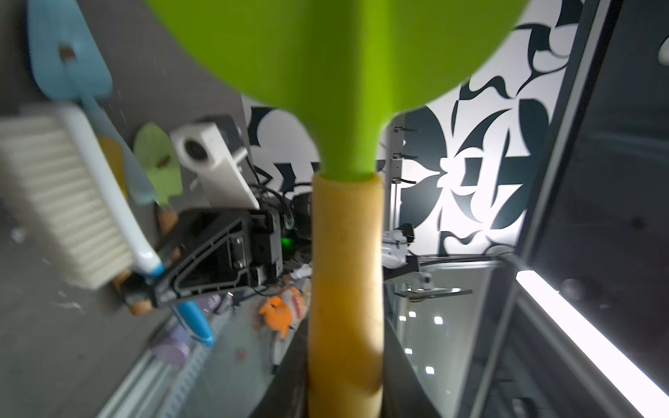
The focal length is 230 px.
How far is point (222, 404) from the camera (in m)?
0.478
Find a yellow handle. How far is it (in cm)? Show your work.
Location: (345, 344)
Edges: (311, 295), (382, 297)
Size in the image = √((382 - 311)² + (297 - 295)²) = 71 px
Actual size ≈ 2.0 cm
Distance = focal length · actual size / size in the image = 230 · 2.0 / 71 = 6.5 cm
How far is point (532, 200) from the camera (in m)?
0.817
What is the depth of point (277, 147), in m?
0.738
